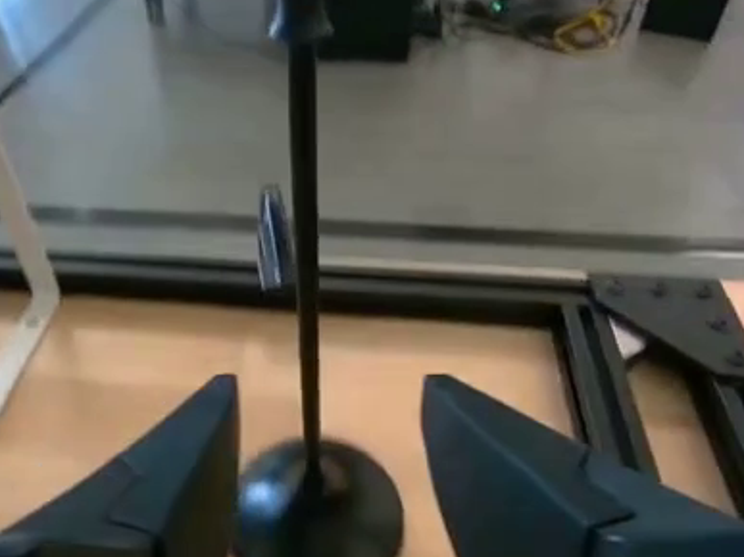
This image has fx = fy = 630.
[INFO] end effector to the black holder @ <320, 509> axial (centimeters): 9.8
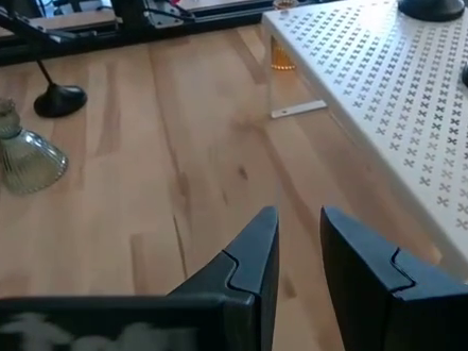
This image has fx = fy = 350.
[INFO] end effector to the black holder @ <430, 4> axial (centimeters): 29.3
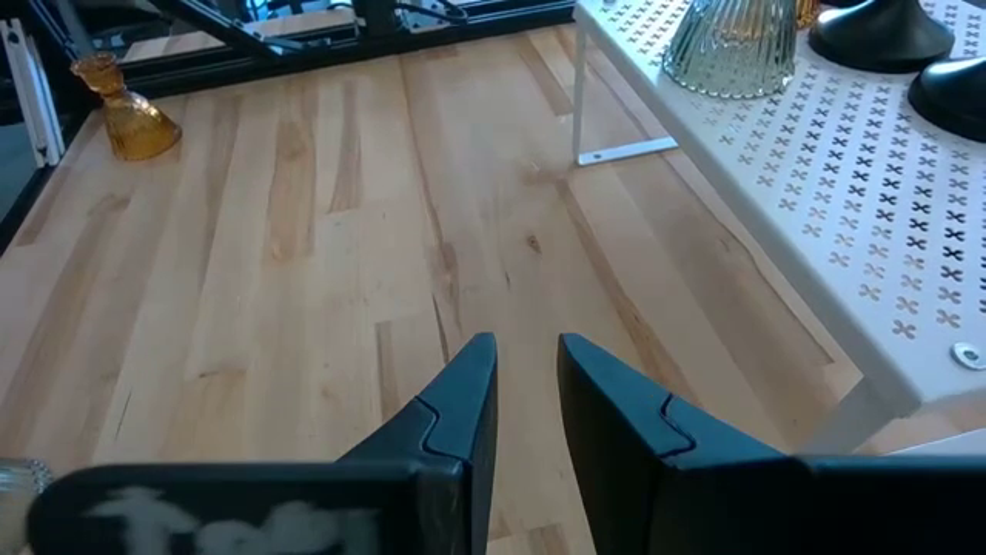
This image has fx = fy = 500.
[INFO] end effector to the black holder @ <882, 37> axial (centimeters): 19.8
